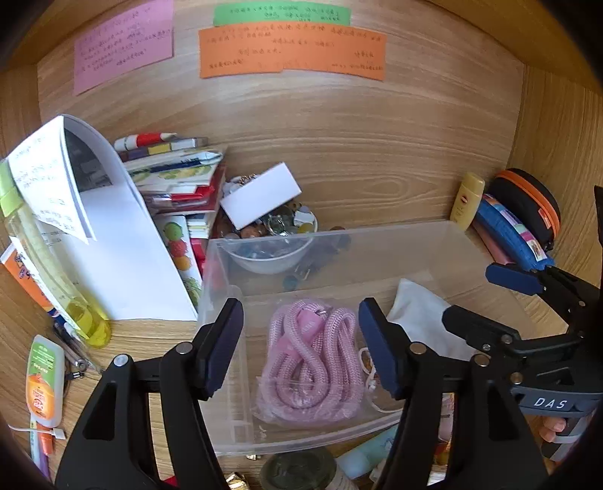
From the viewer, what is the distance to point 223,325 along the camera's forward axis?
0.301 ft

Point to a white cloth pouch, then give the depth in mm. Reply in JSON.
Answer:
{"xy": [418, 313], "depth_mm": 191}

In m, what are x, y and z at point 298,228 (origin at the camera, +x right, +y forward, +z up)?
(-0.003, 0.226, 0.024)

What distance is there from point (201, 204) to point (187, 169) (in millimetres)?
29

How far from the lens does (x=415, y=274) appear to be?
0.255m

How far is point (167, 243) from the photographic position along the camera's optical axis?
0.536ft

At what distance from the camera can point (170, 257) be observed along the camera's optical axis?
152mm

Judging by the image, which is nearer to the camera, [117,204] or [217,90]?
[117,204]

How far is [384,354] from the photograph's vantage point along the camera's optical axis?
8.0 centimetres

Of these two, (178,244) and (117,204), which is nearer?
(117,204)

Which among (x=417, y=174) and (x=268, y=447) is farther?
(x=417, y=174)

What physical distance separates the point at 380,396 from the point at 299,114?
0.272 meters

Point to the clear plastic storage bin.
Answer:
(377, 241)

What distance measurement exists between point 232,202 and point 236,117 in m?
0.094

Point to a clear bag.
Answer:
(312, 362)

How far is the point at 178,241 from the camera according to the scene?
6.49 inches

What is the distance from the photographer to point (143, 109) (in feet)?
0.535

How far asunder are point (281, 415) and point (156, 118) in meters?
0.287

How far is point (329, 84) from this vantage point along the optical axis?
0.649 ft

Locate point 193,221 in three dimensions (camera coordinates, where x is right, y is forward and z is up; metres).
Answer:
(-0.081, 0.162, 0.024)

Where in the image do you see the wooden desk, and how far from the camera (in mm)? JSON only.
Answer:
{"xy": [358, 158], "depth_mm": 266}
